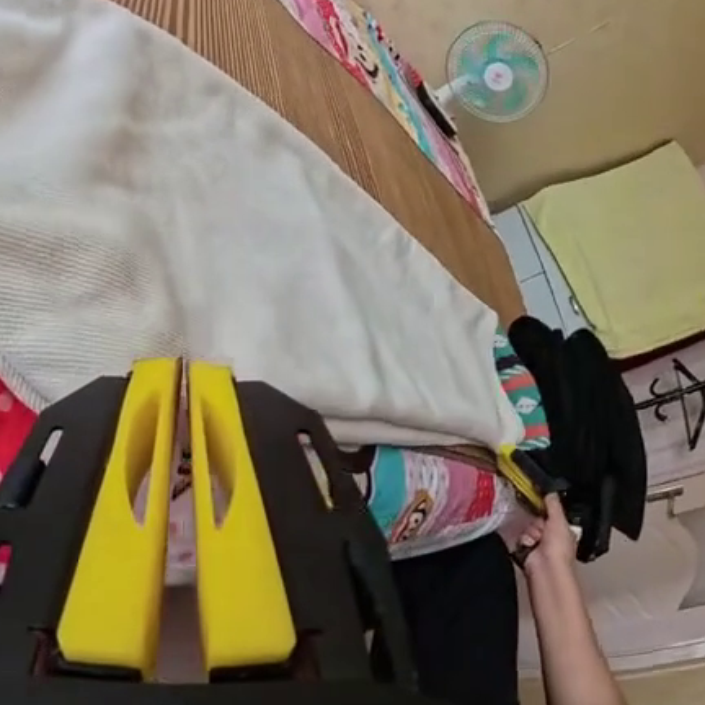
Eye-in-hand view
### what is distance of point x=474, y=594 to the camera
68.2 cm.

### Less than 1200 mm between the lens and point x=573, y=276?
No.

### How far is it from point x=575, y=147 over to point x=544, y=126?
28.2 cm.

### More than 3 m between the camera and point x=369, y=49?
No.

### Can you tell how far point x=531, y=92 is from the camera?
171.3 cm.

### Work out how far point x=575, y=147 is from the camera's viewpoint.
245.1 cm.

